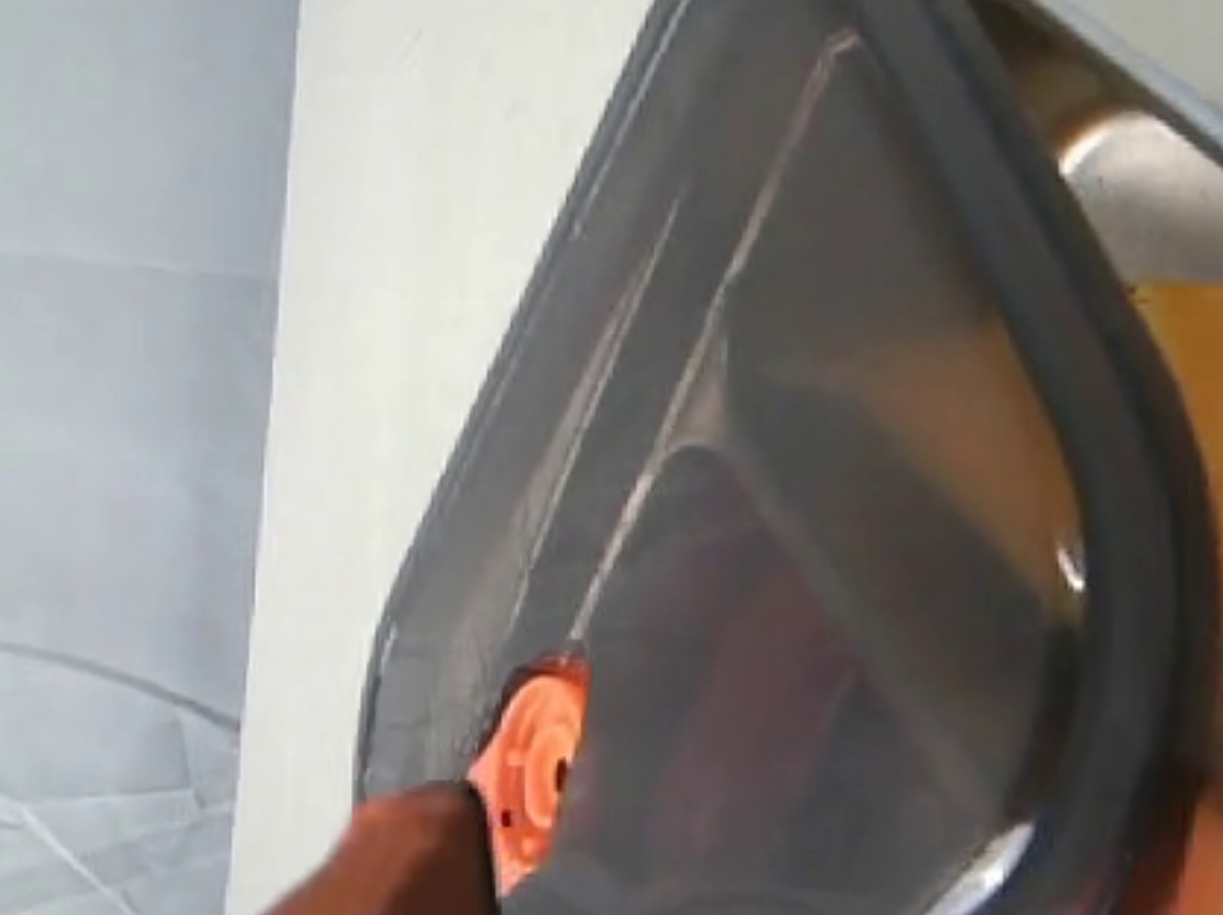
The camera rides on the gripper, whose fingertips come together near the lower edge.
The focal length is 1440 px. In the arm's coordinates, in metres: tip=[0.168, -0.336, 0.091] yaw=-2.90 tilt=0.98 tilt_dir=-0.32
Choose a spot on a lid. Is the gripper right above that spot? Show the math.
Lid: pixel (910, 649)
Where the gripper would land: (960, 872)
Error right in the image ~ -0.012 m
Error up in the image ~ 0.019 m
Image right, in the arm's axes = (cos(yaw), sin(yaw)) = (cos(-2.90), sin(-2.90)) = (-0.971, -0.239)
Image up, in the arm's axes = (-sin(yaw), cos(yaw)) = (0.239, -0.971)
Move = error right * image right + error up * image up = -0.012 * (-0.971, -0.239) + 0.019 * (0.239, -0.971) = (0.016, -0.016) m
Target = tip + move = (0.168, -0.336) + (0.016, -0.016) = (0.184, -0.352) m
Length of the move = sqrt(0.016**2 + (-0.016)**2) = 0.023 m
Lined up (within 0.02 m)? 0.023 >= 0.02, so no
